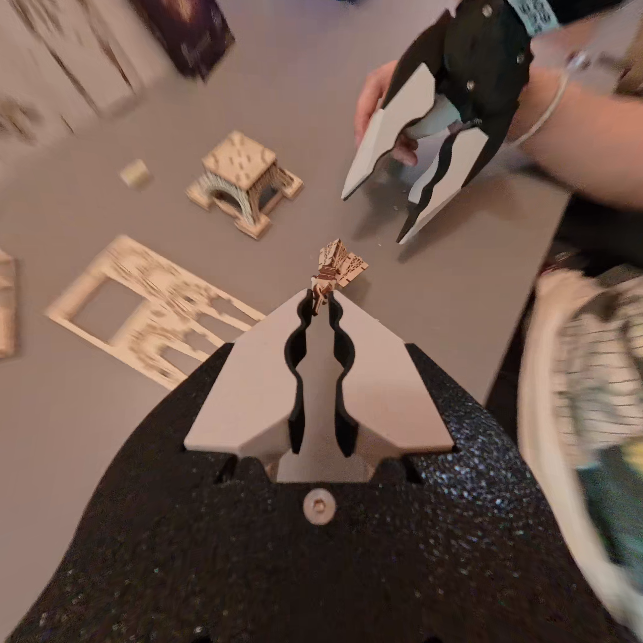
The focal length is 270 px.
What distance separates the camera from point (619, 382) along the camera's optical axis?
23.7 cm

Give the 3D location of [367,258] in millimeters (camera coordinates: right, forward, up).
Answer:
(46, 267, 62)

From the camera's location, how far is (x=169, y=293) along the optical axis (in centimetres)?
23.6

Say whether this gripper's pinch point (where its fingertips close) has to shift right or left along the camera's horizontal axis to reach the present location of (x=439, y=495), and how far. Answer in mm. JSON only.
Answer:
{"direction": "right", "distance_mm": 23}

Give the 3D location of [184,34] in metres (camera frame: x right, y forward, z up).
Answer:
(-0.148, 0.292, 0.311)

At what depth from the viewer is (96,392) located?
0.211m

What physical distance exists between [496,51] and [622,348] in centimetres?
27.0

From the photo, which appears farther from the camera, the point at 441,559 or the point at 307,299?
the point at 307,299

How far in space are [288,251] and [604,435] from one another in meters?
0.324

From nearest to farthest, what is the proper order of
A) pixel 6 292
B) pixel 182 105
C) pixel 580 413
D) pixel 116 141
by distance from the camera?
pixel 6 292, pixel 580 413, pixel 116 141, pixel 182 105

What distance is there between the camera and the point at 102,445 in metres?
0.201

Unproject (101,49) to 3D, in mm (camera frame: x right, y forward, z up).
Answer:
(-214, 263, 265)

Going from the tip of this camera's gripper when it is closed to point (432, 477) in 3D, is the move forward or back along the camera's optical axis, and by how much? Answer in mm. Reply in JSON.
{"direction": "back", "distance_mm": 94}

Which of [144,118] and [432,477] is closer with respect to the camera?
[432,477]

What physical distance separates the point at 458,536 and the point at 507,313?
0.889 ft

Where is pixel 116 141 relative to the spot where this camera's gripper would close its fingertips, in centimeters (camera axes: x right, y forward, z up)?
(-21.2, 12.6, 17.1)

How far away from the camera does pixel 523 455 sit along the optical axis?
0.271m

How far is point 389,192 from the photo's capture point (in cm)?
29.4

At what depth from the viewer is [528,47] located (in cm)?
19.6

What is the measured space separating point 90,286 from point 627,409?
469 millimetres

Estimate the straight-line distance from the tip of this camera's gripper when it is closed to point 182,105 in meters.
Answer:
0.313

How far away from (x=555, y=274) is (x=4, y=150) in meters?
0.601

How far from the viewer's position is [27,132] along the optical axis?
0.828 feet

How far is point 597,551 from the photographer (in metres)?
0.233

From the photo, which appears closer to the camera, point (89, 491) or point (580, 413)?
point (89, 491)

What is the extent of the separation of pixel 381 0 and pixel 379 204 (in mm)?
367

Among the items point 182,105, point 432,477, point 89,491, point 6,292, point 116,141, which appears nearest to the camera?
point 432,477
